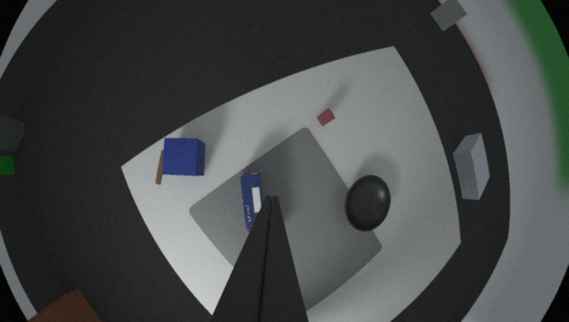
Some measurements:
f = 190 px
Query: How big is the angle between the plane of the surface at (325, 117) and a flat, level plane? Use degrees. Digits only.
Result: 90
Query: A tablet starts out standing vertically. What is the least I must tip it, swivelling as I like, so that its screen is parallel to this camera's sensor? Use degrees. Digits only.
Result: 79
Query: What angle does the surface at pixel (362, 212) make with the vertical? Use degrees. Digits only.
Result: 89
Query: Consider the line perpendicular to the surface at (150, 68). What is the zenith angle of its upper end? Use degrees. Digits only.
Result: 0
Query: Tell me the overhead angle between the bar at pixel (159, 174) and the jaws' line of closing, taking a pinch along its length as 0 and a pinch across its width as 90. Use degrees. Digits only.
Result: 79
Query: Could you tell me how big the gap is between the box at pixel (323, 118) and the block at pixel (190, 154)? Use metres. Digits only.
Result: 0.22
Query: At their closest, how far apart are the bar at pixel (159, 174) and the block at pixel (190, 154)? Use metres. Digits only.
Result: 0.02
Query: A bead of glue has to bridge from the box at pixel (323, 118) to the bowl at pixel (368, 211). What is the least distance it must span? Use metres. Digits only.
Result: 0.12
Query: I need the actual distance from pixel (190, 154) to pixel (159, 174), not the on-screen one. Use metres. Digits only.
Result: 0.10
